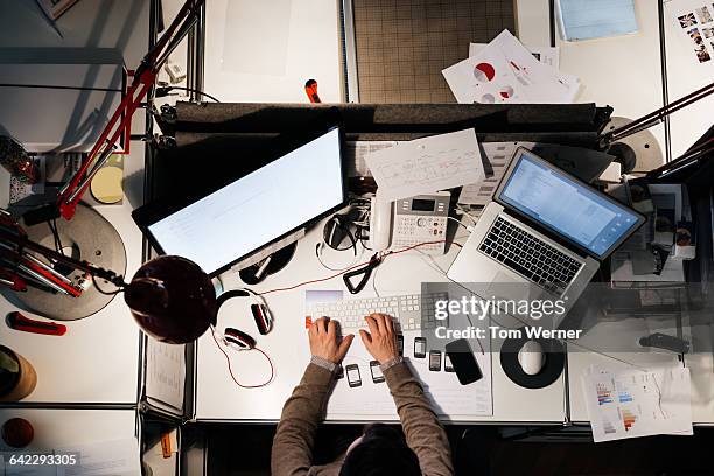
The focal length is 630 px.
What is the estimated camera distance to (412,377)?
1.56 m

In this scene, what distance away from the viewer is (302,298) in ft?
5.41

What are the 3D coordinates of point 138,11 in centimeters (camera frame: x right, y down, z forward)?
(-50, -52, 144)

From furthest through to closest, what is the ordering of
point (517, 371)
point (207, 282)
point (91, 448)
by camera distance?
point (517, 371)
point (91, 448)
point (207, 282)

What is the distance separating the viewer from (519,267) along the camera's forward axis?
1587 mm

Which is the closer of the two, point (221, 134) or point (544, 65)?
point (221, 134)

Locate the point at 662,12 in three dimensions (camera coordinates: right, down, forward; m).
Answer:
(0.85, -0.63, 1.76)

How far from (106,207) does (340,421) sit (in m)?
0.76

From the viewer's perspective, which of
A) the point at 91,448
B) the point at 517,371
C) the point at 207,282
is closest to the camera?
the point at 207,282

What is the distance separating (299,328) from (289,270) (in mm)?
155

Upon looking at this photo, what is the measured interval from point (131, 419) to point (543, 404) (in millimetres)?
984

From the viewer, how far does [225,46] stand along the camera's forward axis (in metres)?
1.73

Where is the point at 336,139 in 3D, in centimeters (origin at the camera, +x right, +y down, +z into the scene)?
(-4, -21, 132)

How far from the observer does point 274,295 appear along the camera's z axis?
1.65m

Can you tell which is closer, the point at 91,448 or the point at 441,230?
the point at 91,448

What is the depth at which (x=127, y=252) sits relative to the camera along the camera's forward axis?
1.33 metres

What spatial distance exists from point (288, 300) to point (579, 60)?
1036 mm

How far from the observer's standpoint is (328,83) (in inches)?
67.9

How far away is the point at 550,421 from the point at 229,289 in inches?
34.9

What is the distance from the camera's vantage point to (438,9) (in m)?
1.72

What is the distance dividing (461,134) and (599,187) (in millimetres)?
469

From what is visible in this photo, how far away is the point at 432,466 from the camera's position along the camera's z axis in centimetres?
149

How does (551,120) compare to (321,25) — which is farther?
(321,25)
